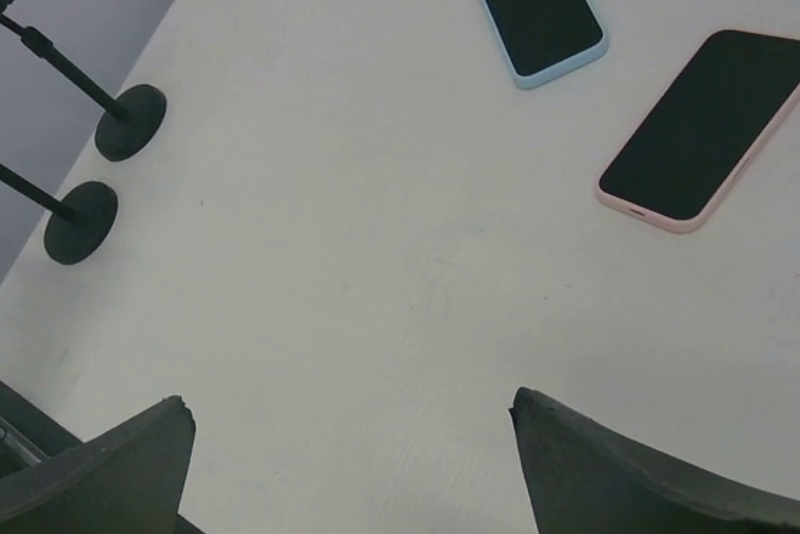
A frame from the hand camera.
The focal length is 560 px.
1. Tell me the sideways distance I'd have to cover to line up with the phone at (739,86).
25.0 centimetres to the right
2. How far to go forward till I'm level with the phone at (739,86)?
27.6 centimetres
